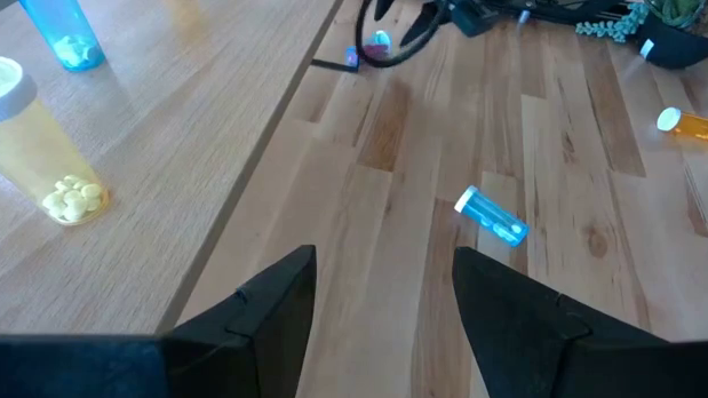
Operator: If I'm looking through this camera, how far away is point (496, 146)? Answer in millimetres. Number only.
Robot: 402
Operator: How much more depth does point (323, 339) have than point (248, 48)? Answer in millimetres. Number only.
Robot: 40
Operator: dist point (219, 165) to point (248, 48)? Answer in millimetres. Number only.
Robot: 96
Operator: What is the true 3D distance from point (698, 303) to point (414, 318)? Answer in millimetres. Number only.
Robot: 246
